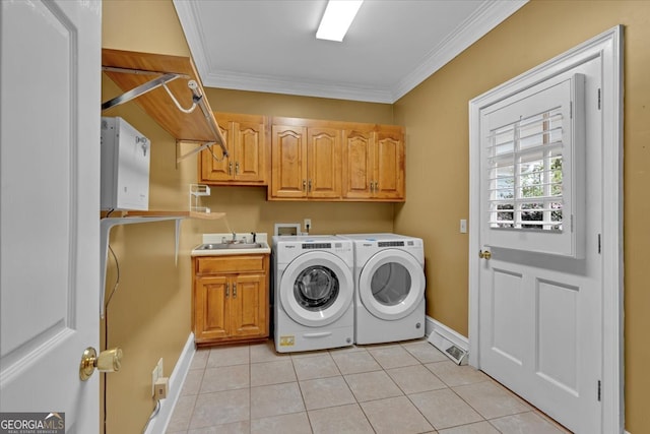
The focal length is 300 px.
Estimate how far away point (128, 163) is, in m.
0.888
